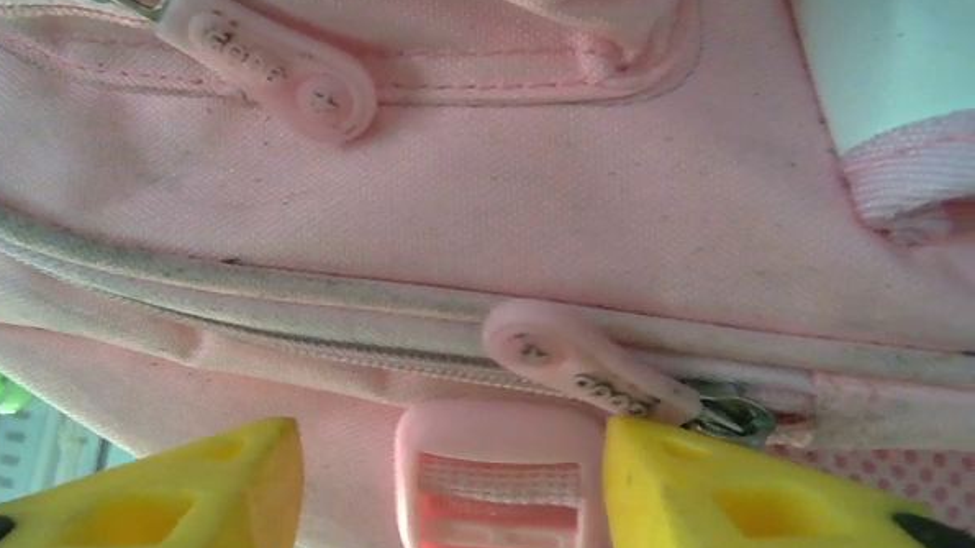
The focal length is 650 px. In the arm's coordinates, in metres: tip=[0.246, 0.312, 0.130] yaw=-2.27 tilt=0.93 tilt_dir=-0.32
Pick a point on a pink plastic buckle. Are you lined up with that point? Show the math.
Pink plastic buckle: pixel (492, 516)
Going straight down, the gripper lands at: (467, 451)
Gap right in the picture ~ 0.001 m
Gap up in the picture ~ -0.009 m
Picture right, in the arm's axes = (cos(yaw), sin(yaw)) = (cos(-2.27), sin(-2.27)) = (-0.644, -0.765)
Picture up, in the arm's axes = (-sin(yaw), cos(yaw)) = (0.765, -0.644)
Move = gap right * picture right + gap up * picture up = 0.001 * (-0.644, -0.765) + (-0.009) * (0.765, -0.644) = (-0.008, 0.005) m
Goal = tip + move = (0.246, 0.312) + (-0.008, 0.005) = (0.238, 0.317) m
Length of the move = sqrt((-0.008)**2 + 0.005**2) = 0.009 m
Lined up (within 0.02 m)? 0.009 < 0.02, so yes
